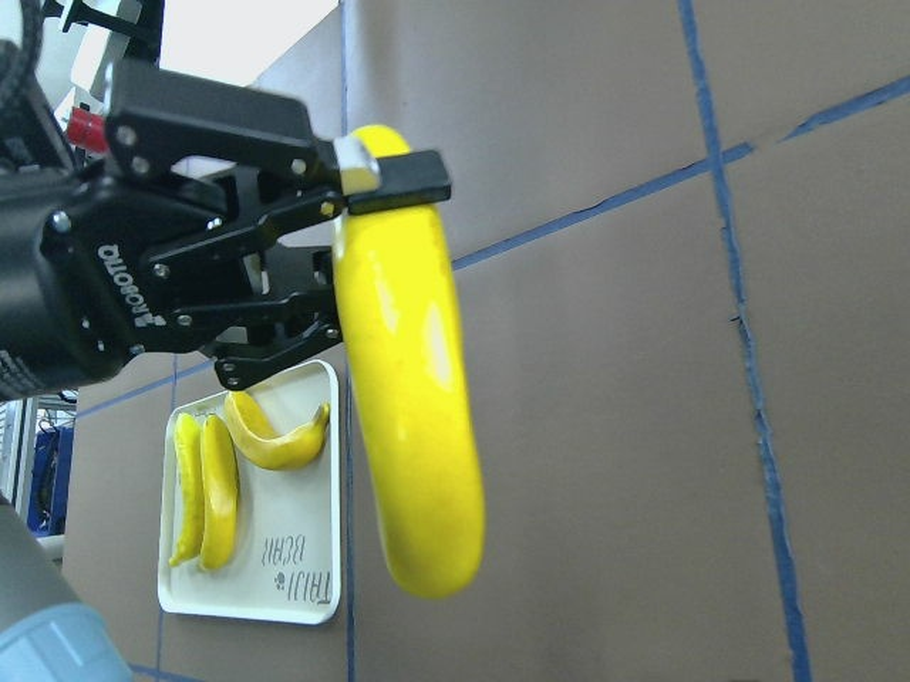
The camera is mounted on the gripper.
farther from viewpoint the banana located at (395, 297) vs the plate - the plate
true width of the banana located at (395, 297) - 38mm
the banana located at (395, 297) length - 135mm
